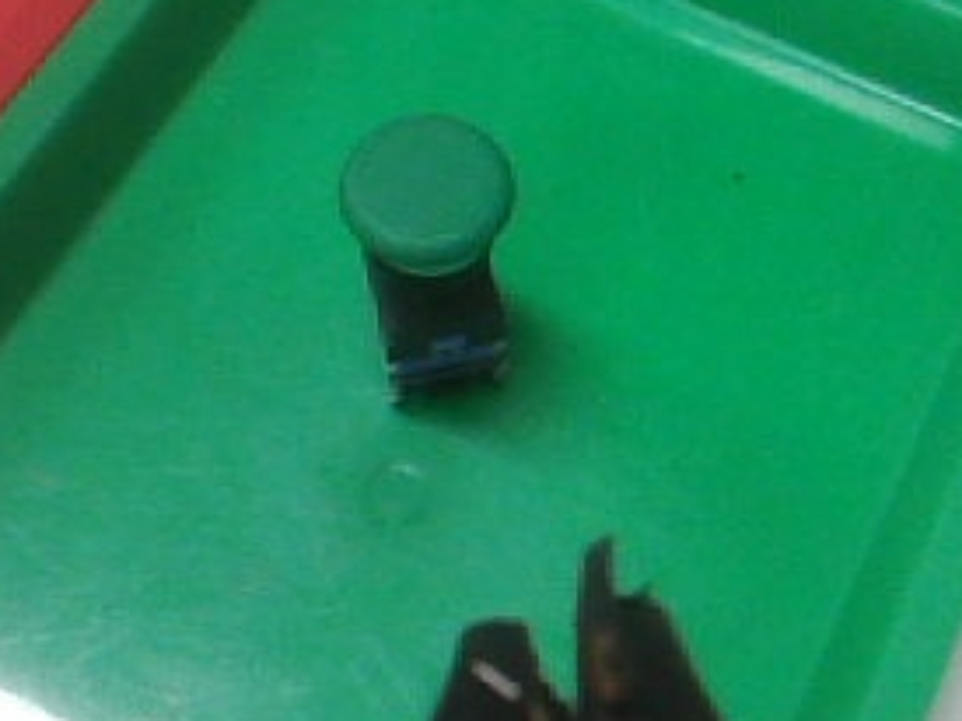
the green button @ [428, 187] width estimate	3.7 cm
the green button @ [428, 187] camera depth	36.9 cm
